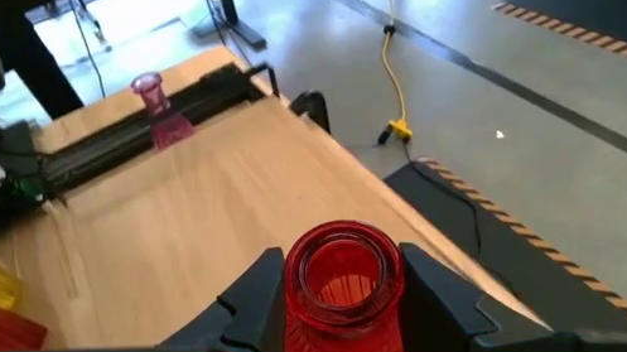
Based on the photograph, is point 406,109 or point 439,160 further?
point 406,109

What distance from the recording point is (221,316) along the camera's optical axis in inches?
2.65

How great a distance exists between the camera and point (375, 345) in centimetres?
10.9

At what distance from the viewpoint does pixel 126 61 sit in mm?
2419

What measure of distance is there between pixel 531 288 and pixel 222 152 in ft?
3.948

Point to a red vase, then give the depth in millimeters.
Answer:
(343, 314), 100 millimeters

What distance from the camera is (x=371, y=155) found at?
1700 millimetres

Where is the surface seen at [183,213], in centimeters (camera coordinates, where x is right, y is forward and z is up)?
(-9.5, 29.6, -2.8)

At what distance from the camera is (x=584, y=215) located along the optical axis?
1391 mm

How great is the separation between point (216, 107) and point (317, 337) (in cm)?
53.8

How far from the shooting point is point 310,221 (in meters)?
0.277

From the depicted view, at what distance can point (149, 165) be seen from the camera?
336 mm

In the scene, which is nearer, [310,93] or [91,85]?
[310,93]

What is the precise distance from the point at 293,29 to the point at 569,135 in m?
1.586

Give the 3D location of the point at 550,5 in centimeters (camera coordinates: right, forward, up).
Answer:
(126.7, 225.8, 90.9)

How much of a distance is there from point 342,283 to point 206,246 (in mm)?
184

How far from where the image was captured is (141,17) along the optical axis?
278.5cm

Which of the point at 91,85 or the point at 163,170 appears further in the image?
the point at 91,85
